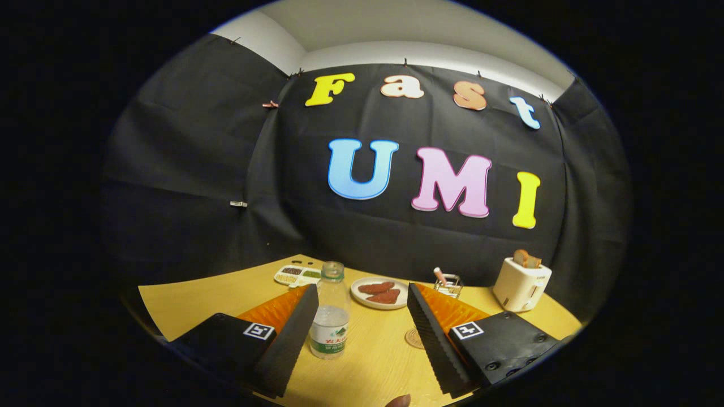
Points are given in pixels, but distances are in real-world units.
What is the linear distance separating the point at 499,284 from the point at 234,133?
4.693ft

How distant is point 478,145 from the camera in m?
0.688

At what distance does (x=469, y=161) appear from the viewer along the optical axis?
691mm

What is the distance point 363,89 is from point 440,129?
516 millimetres

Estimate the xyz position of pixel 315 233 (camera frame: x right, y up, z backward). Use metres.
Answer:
(-0.242, -0.123, -0.835)

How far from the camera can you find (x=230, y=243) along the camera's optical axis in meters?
0.779

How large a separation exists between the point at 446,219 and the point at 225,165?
1100mm

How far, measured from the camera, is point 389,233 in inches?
29.71

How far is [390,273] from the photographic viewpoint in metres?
0.754

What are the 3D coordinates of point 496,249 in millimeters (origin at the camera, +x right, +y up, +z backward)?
(556, -192, -644)

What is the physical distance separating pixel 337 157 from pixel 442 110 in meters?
0.584

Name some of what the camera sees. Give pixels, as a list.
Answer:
- bottle (330, 316)
- wooden table (198, 297)

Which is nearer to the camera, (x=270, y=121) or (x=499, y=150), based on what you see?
(x=499, y=150)

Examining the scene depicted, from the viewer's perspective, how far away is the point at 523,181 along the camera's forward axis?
2.073 ft

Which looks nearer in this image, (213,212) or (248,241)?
(213,212)

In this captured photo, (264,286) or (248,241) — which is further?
(248,241)

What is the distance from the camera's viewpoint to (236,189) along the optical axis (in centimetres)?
80.9

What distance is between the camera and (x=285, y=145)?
89.1cm
